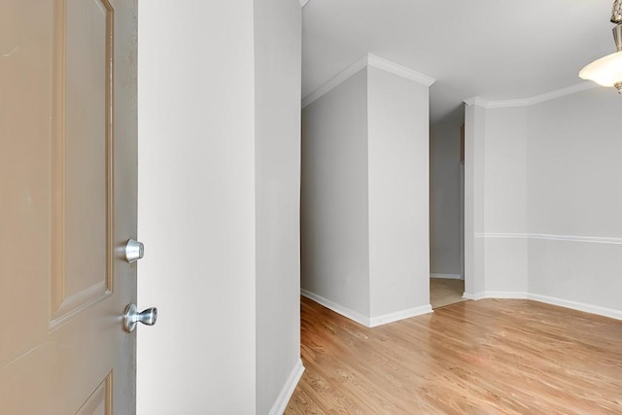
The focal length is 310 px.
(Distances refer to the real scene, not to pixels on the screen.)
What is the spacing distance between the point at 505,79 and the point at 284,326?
12.4 feet

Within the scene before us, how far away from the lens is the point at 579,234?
3.80m

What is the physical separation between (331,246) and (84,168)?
3.33 metres

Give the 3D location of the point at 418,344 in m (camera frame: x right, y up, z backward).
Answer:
(0.94, -1.19, -2.73)

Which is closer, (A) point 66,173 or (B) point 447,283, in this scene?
(A) point 66,173

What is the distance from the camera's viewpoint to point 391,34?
9.23ft

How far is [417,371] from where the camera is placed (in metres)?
2.26

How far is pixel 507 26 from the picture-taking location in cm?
266

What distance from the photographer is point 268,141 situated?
1672 millimetres

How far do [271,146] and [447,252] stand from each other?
5.16m

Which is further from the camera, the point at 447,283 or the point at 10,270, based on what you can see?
the point at 447,283

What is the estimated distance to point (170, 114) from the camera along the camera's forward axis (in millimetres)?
1146

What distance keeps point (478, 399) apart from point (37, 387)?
7.40 ft

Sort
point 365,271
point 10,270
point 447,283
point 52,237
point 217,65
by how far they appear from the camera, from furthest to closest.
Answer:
point 447,283 > point 365,271 > point 217,65 > point 52,237 > point 10,270

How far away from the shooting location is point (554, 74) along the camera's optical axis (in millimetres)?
3547

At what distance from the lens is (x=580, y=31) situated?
2711 mm

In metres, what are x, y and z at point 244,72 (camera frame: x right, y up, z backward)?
(-0.31, 0.62, -1.45)

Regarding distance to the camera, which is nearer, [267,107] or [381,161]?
[267,107]

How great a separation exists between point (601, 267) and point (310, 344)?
3.50m

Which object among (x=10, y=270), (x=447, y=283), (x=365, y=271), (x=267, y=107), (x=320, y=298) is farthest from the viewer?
(x=447, y=283)

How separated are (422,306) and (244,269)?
278 centimetres

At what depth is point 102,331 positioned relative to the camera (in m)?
0.60

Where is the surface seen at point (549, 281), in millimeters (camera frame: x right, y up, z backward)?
(3076, -952, -4047)
